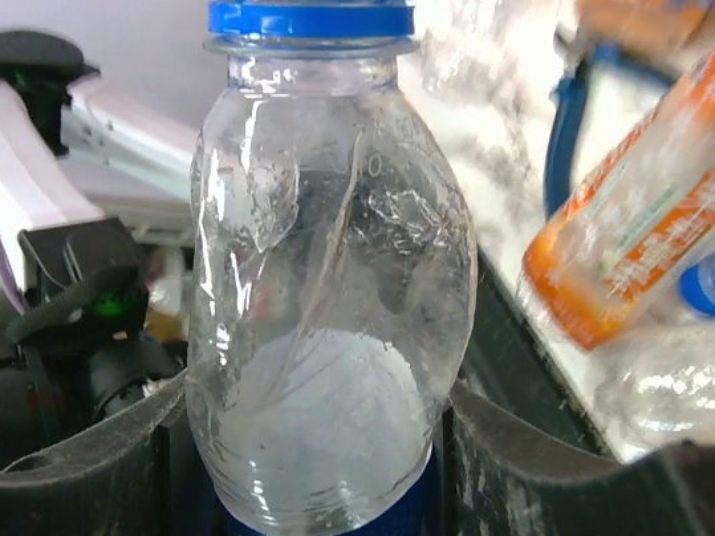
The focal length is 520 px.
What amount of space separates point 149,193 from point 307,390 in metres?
0.724

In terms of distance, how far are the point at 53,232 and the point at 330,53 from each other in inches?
11.08

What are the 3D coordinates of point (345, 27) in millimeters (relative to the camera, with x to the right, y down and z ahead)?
(-2, -34, 75)

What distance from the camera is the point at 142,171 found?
453 mm

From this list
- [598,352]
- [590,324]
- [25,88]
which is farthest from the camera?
[25,88]

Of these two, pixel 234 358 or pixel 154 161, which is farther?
pixel 154 161

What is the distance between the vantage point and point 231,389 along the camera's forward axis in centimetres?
8.6

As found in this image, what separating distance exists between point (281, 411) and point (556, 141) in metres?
0.337

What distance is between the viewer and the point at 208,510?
115 mm

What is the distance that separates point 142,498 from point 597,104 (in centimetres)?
36.8

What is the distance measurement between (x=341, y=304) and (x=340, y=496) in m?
0.036

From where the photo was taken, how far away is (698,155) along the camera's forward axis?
24.4 centimetres

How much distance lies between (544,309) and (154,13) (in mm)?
538

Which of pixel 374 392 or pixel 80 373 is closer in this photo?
pixel 374 392

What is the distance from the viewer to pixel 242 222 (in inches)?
3.15

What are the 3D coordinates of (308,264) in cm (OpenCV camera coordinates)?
(-0.8, 0.0, 8.0)

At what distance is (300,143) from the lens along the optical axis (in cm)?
7.8

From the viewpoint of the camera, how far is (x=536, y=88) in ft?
1.328

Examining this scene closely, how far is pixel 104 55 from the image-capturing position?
1.987ft

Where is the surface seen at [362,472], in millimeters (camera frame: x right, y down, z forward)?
(1, 36, 90)

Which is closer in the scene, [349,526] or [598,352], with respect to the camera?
[349,526]

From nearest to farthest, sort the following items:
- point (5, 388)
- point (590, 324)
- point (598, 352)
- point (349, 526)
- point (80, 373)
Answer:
point (349, 526)
point (5, 388)
point (80, 373)
point (590, 324)
point (598, 352)

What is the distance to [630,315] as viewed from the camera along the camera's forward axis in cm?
29.8
